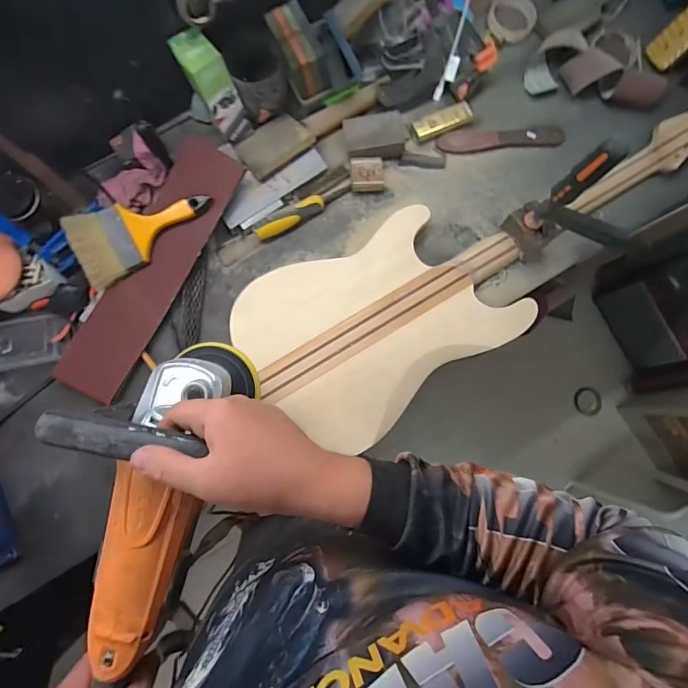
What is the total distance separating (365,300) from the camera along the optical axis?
26.57 inches

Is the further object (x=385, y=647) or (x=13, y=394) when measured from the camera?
(x=13, y=394)

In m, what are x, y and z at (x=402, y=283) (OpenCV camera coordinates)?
(0.094, -0.097, 0.676)

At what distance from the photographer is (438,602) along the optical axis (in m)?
0.252

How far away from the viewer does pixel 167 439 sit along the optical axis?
340 mm

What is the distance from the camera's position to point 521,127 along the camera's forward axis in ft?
2.480

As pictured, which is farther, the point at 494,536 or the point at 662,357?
the point at 662,357

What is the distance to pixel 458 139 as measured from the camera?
75.0 cm

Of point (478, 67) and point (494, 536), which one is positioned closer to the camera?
point (494, 536)

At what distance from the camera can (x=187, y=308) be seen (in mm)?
697

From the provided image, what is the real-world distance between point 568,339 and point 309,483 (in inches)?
55.91

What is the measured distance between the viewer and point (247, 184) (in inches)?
28.51

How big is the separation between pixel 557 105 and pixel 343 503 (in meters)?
0.821

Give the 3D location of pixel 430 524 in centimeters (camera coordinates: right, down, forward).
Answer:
(6.5, 13.7, 31.9)

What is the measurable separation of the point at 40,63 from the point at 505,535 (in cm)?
74.2

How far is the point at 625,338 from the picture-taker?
140.4 cm

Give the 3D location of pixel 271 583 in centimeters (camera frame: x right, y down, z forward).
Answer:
(-5.9, 19.5, 34.4)

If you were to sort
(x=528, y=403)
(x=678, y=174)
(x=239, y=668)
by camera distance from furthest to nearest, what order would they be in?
(x=528, y=403) → (x=678, y=174) → (x=239, y=668)

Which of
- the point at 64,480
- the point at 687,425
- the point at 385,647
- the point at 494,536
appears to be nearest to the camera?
the point at 385,647

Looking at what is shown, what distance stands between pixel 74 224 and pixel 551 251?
2.553ft

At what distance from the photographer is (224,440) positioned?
319 millimetres

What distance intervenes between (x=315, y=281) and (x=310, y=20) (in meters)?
0.405

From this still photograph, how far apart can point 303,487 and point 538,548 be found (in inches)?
7.02
